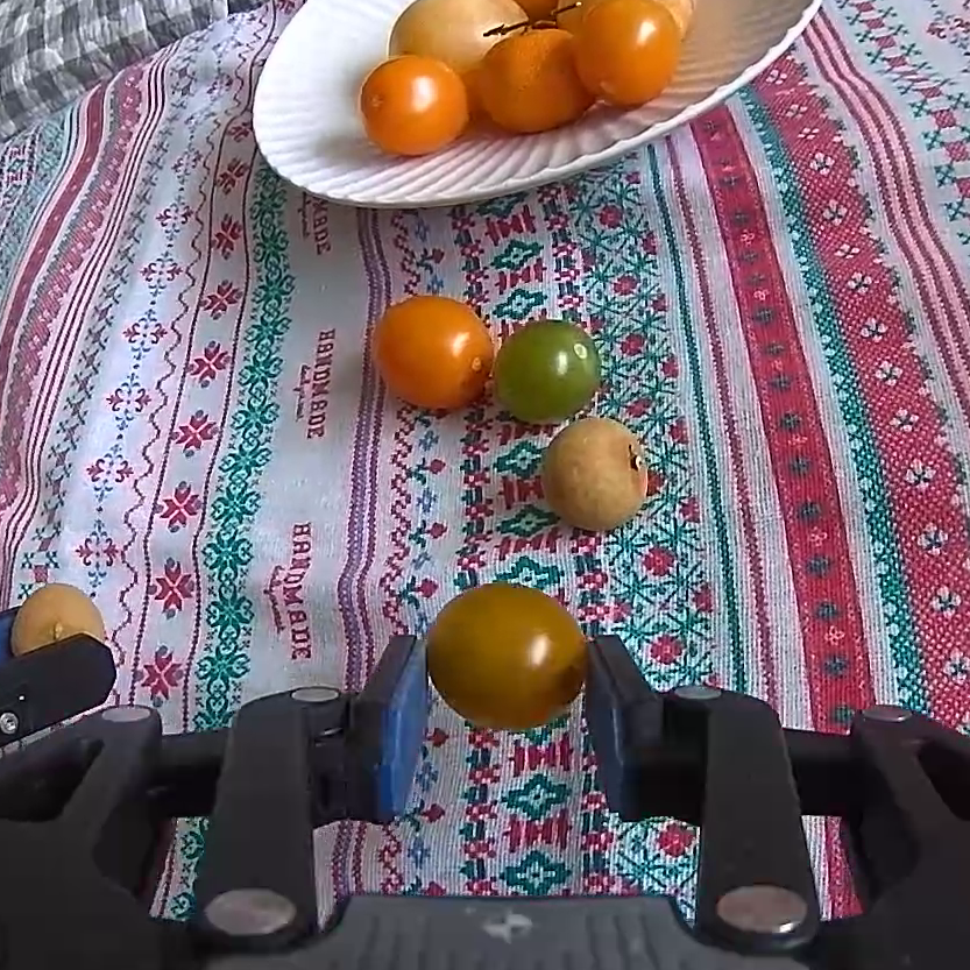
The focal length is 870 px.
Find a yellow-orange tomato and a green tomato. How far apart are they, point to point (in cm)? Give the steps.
Yellow-orange tomato: at (430, 346), depth ≈ 22.8 cm
Green tomato: at (546, 373), depth ≈ 21.4 cm
Gap in the image plane ≈ 3.1 cm
Depth gap = 22.8 - 21.4 = 1.4 cm
Straight-line distance = √(gap in the image plane² + depth gap²) = √(3.1² + 1.4²) = 3.4 cm
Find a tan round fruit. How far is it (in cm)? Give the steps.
Pixel: (592, 461)
Edge pixels: (582, 418), (606, 530)
Size in pixels = √((606 - 582)² + (530 - 418)²) = 115 px
Real size ≈ 2.6 cm
Distance = focal length · real size / size in pixels = 870 · 2.6 / 115 = 19.7 cm
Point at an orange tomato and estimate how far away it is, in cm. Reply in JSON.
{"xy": [526, 83], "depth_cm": 24.5}
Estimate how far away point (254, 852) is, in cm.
6.4
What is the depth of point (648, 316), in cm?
23.3
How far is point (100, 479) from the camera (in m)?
0.273
